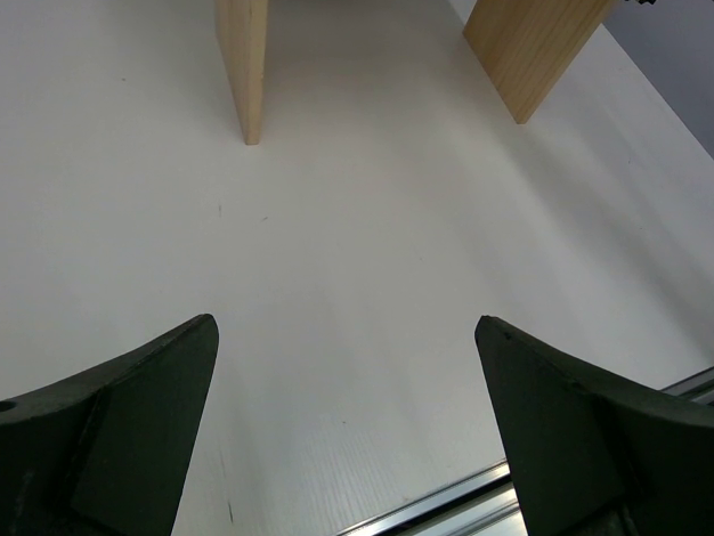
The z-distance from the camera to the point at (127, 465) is 8.9 centimeters.
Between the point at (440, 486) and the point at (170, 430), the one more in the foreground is the point at (170, 430).
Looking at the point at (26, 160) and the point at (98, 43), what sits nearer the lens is the point at (26, 160).
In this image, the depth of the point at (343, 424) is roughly 38.6 centimeters.
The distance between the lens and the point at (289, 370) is 39.8 centimeters.
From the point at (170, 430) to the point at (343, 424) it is 29.4 centimeters.
